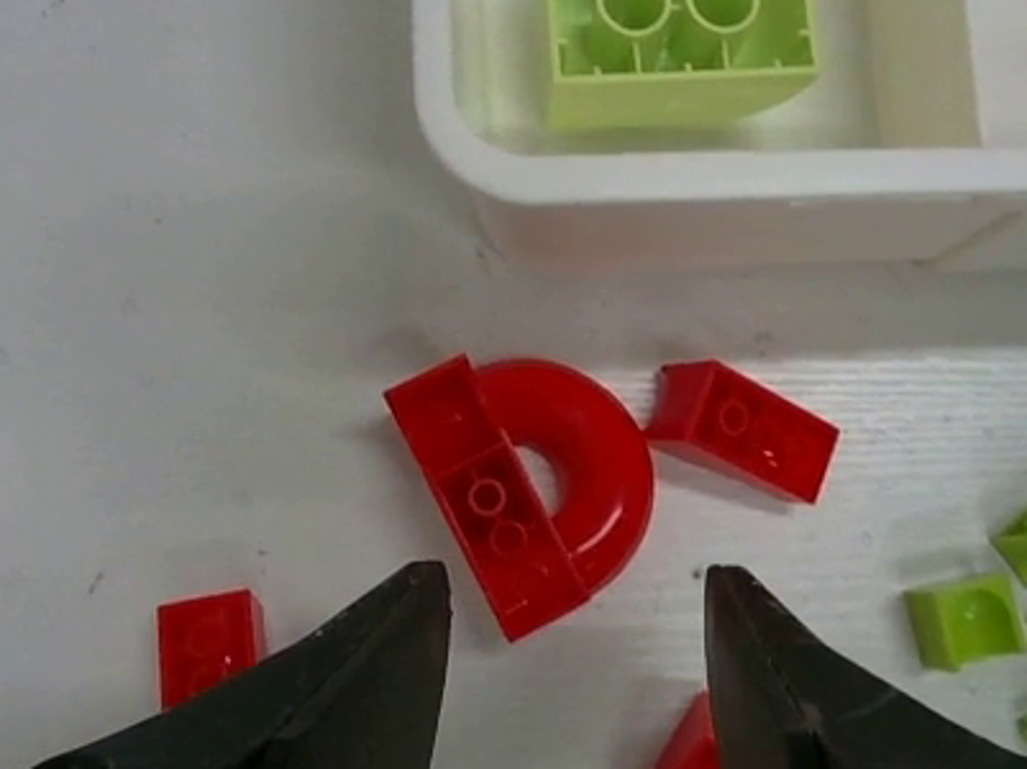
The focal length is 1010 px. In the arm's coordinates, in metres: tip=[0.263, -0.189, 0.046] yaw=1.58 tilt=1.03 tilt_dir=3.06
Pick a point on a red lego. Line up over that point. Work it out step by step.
Red lego: pixel (208, 639)
Where the gripper would land: (576, 588)
Error right in the picture ~ -0.062 m
Error up in the picture ~ -0.008 m
Picture right, in the arm's axes = (cos(yaw), sin(yaw)) = (cos(1.58), sin(1.58)) = (-0.009, 1.000)
Picture up, in the arm's axes = (-sin(yaw), cos(yaw)) = (-1.000, -0.009)
Move = error right * picture right + error up * picture up = -0.062 * (-0.009, 1.000) + (-0.008) * (-1.000, -0.009) = (0.009, -0.062) m
Goal = tip + move = (0.263, -0.189) + (0.009, -0.062) = (0.272, -0.251) m
Length of the move = sqrt(0.009**2 + (-0.062)**2) = 0.063 m
Lined up before moving (within 0.02 m)? 0.063 >= 0.02, so no
